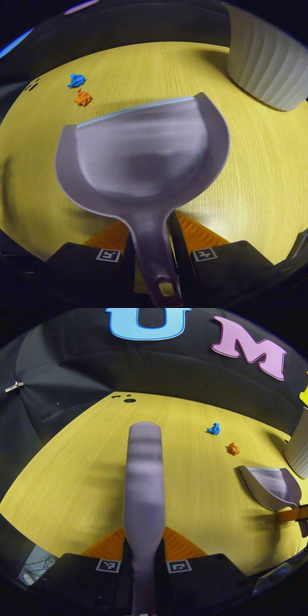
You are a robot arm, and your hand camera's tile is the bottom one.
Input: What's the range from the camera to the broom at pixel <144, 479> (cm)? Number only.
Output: 11.7
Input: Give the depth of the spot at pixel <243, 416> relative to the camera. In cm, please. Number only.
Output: 60.0
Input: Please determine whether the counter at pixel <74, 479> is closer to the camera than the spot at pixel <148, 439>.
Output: nope
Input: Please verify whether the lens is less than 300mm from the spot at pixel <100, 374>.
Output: nope
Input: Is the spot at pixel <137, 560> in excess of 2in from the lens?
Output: yep
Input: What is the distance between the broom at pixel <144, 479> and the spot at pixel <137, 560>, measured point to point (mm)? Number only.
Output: 80
